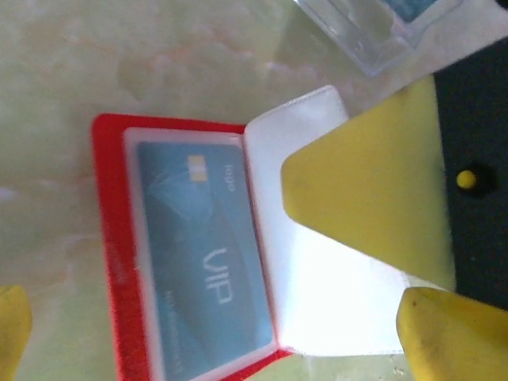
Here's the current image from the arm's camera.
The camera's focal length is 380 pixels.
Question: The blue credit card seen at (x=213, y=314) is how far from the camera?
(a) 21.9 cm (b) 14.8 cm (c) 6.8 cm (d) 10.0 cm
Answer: b

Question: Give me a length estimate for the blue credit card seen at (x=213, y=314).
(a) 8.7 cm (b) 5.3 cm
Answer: a

